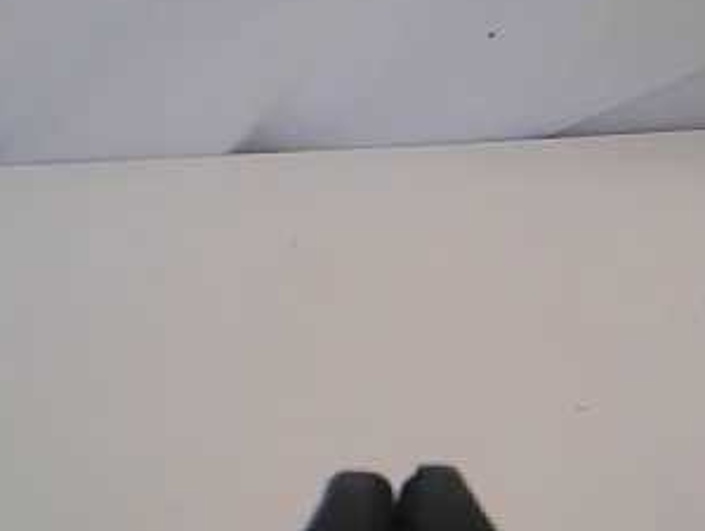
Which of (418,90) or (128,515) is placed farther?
(418,90)

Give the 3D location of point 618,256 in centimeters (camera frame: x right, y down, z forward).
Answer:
(12.8, -0.4, 55.2)

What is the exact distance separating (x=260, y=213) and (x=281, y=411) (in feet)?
0.58

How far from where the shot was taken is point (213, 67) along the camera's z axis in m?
0.66

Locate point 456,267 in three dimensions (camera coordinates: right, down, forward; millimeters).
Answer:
(50, 1, 555)

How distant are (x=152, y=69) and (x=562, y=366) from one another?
308 mm

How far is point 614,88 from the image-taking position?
65.4cm

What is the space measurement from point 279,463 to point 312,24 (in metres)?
0.29

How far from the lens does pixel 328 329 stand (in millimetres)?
518

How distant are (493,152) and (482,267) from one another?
5.18 inches

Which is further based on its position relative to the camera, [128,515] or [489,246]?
[489,246]

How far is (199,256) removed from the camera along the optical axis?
1.920ft

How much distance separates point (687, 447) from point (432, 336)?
0.406 feet

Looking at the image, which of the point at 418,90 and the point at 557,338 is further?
the point at 418,90

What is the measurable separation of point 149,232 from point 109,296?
0.06 metres

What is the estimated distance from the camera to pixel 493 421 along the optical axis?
0.45 meters

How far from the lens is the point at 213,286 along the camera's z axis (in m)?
0.56

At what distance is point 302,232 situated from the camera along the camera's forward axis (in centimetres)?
59.9

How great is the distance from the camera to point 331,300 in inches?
21.15

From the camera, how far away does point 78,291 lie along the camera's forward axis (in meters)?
0.56

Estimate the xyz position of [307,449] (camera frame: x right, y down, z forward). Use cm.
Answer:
(-1.7, 7.1, 44.5)
